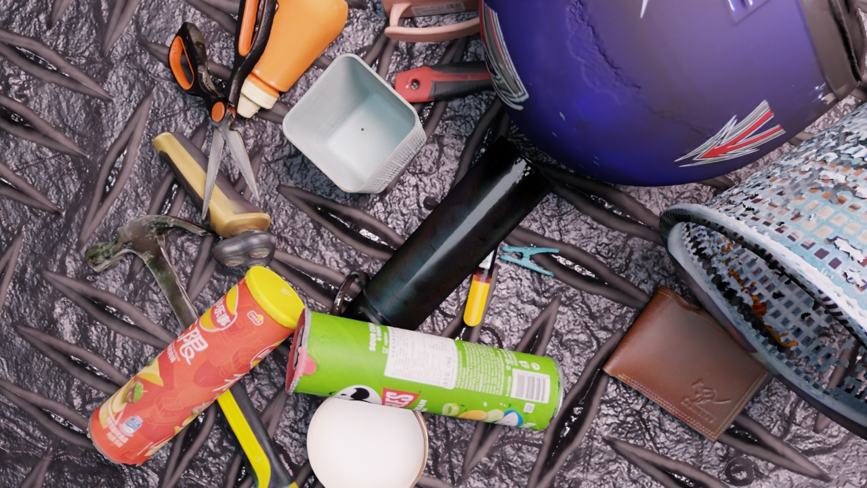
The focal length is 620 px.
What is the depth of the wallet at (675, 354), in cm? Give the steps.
Edge pixels: (629, 327), (745, 405)
Physical size across the view: about 13.0 cm
Size in the image = sqrt((745 - 629)^2 + (405 - 327)^2) = 140 px
Depth = focal length * physical size / size in the image = 620 * 13.0 / 140 = 57.6 cm
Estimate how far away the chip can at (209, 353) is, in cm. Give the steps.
Edge pixels: (103, 455), (289, 284)
Physical size across the view: about 23.4 cm
Size in the image = sqrt((289 - 103)^2 + (455 - 284)^2) = 253 px
Depth = focal length * physical size / size in the image = 620 * 23.4 / 253 = 57.3 cm
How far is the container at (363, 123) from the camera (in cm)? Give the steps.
Edge pixels: (308, 89), (400, 173)
Physical size across the view: about 11.3 cm
Size in the image = sqrt((400 - 308)^2 + (173 - 89)^2) = 125 px
Depth = focal length * physical size / size in the image = 620 * 11.3 / 125 = 56.0 cm
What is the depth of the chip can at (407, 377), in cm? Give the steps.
Edge pixels: (291, 349), (562, 391)
Physical size across the view: about 24.0 cm
Size in the image = sqrt((562 - 291)^2 + (391 - 349)^2) = 274 px
Depth = focal length * physical size / size in the image = 620 * 24.0 / 274 = 54.3 cm
